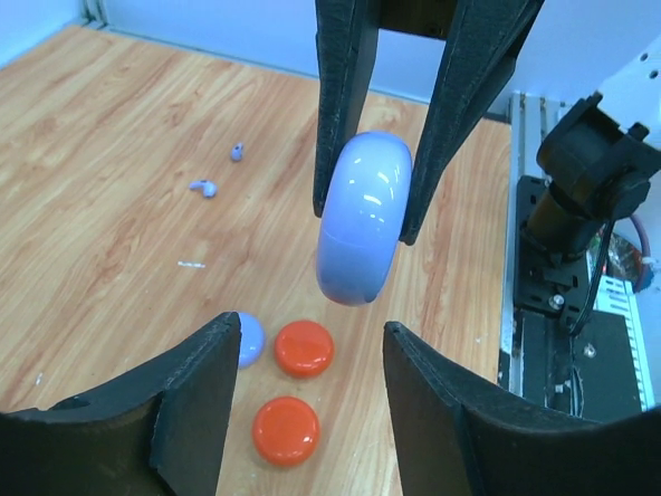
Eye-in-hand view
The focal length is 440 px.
Seen from the wrist camera, the lid at (285,429) is offset from the fingertips by 1.8 cm left.
The gripper's remaining advance to be level with the lid at (285,429) is 3.1 cm.
